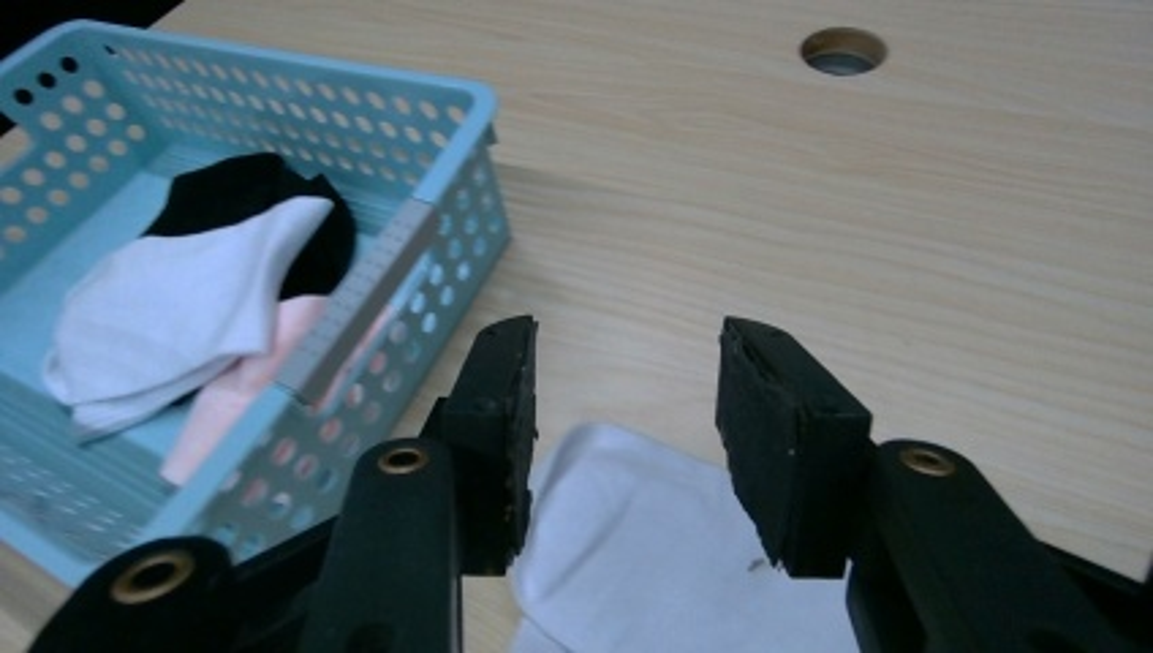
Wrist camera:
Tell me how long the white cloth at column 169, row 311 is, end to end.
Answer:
14.7 centimeters
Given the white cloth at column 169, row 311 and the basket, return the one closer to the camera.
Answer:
the white cloth
